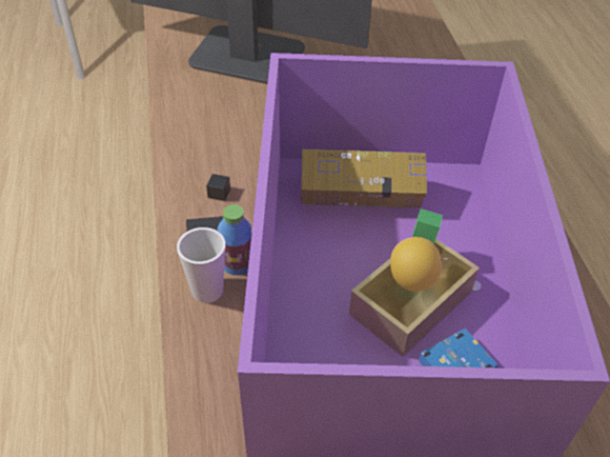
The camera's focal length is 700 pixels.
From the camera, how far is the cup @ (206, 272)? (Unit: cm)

roughly 102.1 cm

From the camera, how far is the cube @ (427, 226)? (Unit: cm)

roughly 106.5 cm

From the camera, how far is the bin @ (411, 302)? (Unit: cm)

roughly 108.3 cm

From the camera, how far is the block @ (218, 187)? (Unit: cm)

roughly 121.2 cm

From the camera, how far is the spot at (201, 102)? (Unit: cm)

roughly 142.3 cm

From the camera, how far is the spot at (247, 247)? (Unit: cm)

roughly 108.4 cm

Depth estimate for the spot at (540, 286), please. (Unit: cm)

roughly 94.5 cm

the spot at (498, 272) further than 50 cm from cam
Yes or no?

yes

